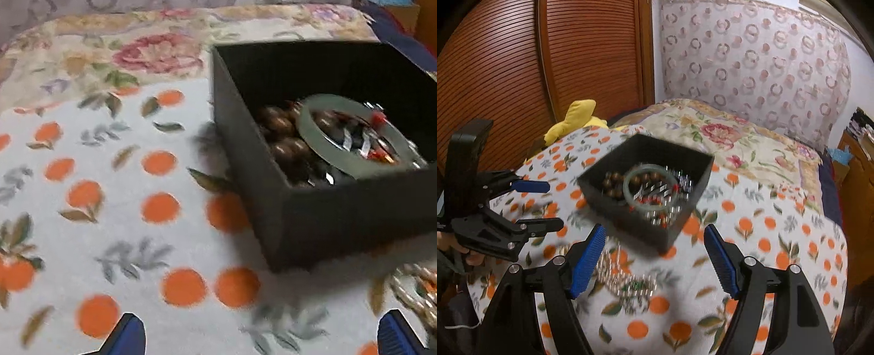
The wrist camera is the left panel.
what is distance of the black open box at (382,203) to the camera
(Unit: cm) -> 14.3
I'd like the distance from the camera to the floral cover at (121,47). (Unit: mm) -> 1056
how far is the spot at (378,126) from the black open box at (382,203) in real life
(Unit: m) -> 0.088
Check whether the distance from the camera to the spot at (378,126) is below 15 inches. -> yes
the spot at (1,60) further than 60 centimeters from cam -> yes
